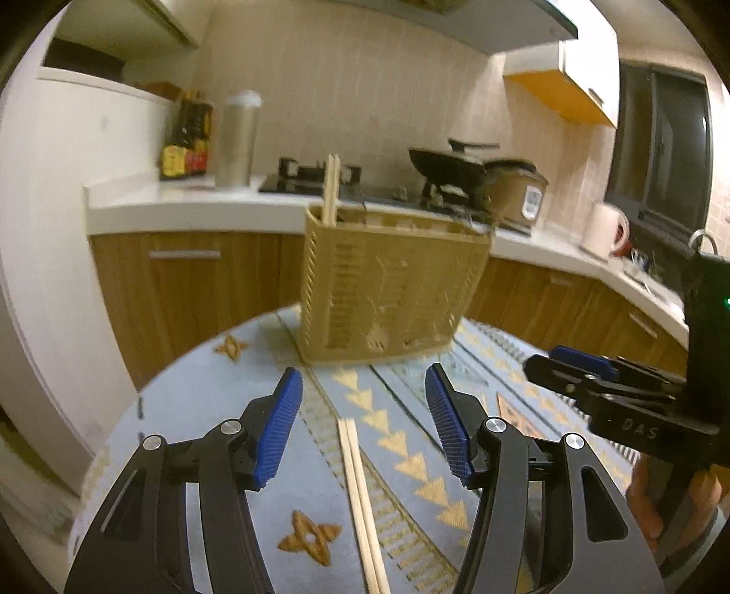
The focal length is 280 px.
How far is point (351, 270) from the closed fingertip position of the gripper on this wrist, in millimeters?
116

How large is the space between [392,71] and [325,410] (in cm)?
112.0

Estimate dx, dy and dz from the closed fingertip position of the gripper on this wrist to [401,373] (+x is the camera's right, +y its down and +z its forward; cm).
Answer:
(3.9, 3.9, 15.8)

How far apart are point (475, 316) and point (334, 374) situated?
53.1 centimetres

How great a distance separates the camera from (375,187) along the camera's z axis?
2.776ft

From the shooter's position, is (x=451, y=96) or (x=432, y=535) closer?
(x=432, y=535)

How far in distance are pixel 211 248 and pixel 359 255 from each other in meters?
0.334

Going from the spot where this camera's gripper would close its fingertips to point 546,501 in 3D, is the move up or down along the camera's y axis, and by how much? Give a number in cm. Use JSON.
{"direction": "down", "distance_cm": 2.5}

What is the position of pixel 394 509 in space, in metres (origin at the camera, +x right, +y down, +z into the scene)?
(0.021, 0.147, 0.161)

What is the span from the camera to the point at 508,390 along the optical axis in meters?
0.286

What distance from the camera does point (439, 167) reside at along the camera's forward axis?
735mm

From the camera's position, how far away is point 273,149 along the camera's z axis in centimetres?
84.7

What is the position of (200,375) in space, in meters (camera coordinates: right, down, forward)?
(-0.159, 0.070, 0.232)

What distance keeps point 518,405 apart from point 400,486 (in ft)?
0.566

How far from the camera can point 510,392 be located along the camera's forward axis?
28.4 cm

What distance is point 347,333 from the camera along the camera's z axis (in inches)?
10.47

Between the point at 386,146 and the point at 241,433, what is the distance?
1086mm

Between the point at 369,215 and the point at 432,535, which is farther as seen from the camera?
the point at 369,215

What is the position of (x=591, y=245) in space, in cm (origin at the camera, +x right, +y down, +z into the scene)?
(94.4, -23.9, 86.7)

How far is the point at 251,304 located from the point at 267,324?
0.209m

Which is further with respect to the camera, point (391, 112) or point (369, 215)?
point (391, 112)

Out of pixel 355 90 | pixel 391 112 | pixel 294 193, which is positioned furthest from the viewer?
pixel 391 112

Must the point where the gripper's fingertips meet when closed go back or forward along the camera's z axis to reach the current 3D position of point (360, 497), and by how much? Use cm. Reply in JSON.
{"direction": "forward", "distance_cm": 3.5}

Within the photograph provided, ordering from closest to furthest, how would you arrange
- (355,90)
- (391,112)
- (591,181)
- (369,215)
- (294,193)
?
(369,215) → (294,193) → (355,90) → (391,112) → (591,181)

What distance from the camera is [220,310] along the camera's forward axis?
49.1 cm

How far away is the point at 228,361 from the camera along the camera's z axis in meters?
0.257

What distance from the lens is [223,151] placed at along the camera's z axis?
0.424m
